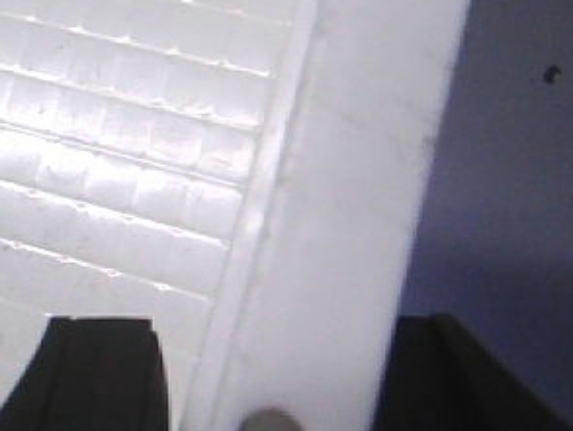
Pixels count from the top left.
Tell me how far into the scene the surface at (x=376, y=163) sits, measured from the camera. 8.8 centimeters
depth check: the surface at (x=28, y=157) vs the surface at (x=341, y=93), which is farther the surface at (x=28, y=157)
i need the depth for the surface at (x=116, y=132) 31.5 centimeters
At what distance from the camera does the surface at (x=145, y=73) appear? 31.4 centimeters
Guess how far the surface at (x=190, y=202) is from the lens. 31.0 centimeters
In this picture, how far from the camera is the surface at (x=118, y=218)? 31.2 centimeters
Work out how far the surface at (x=116, y=132) is from the surface at (x=376, y=163). 23.6 centimeters
